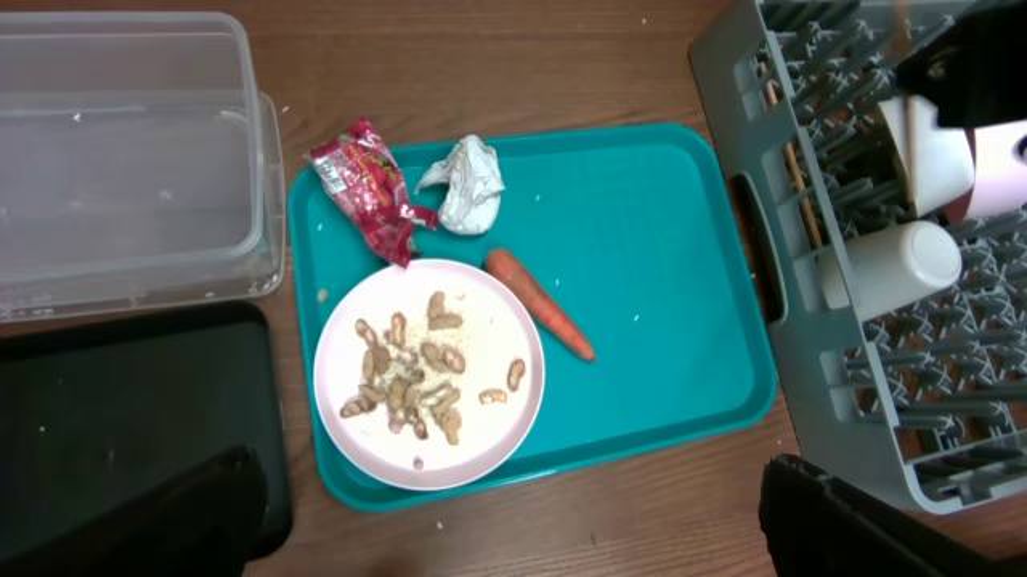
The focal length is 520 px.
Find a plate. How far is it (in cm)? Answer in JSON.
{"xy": [480, 321], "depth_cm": 45.3}
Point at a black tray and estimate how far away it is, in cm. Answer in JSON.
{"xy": [130, 419], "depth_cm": 39.6}
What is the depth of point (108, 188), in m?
0.43
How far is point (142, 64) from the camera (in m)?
0.40
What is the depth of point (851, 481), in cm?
44.3
